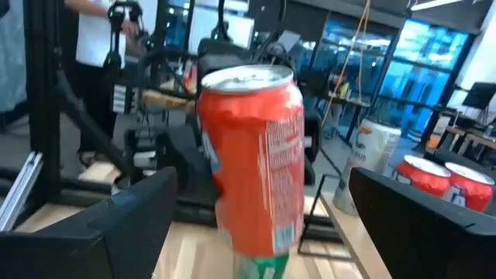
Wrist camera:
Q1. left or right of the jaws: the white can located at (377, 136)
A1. I'd say right.

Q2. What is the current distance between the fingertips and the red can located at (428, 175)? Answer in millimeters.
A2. Something like 295 mm.

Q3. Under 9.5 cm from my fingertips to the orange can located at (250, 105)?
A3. yes

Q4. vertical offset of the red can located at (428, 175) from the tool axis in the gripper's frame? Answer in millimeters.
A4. In the gripper's frame, the vertical correction needed to align with the red can located at (428, 175) is 99 mm down.

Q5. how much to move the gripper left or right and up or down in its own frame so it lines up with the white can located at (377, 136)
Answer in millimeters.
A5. It's 179 mm right and 73 mm down in the gripper's frame.

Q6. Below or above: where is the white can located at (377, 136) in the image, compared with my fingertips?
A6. The white can located at (377, 136) appears above the fingertips in the image.

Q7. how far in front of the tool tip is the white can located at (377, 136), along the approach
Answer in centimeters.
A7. 24.6 cm or so.

